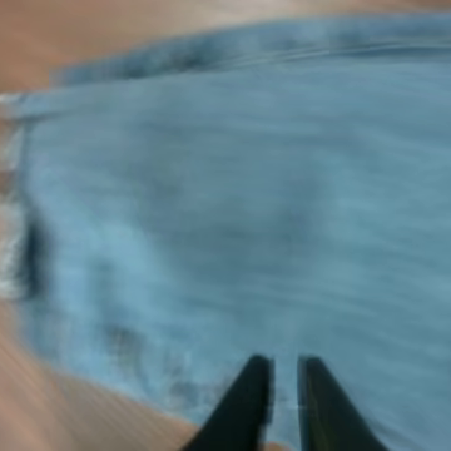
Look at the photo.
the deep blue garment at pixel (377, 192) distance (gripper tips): 134 mm.
